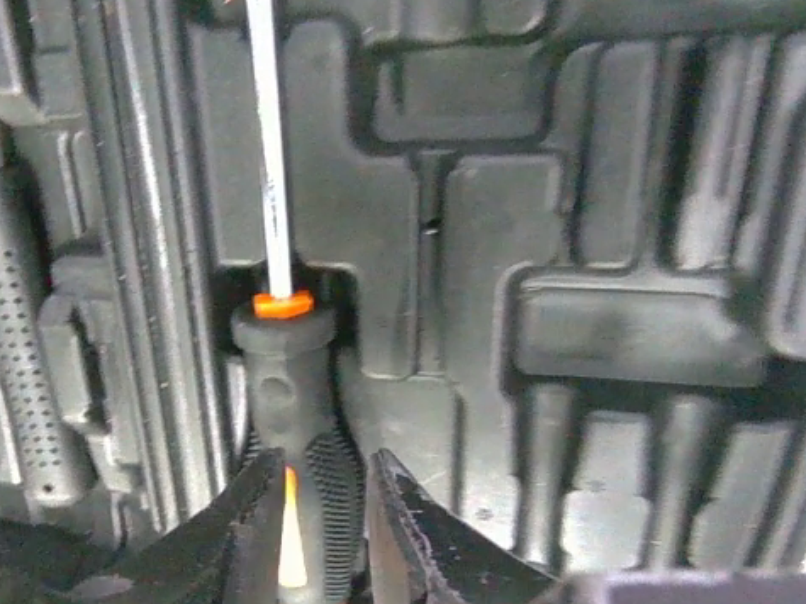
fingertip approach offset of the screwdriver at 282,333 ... 2.5 centimetres.
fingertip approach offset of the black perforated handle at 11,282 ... 5.8 centimetres.
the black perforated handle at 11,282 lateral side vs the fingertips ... Left.
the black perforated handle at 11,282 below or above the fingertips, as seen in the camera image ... Above.
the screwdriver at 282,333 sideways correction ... Left 1.0 centimetres.
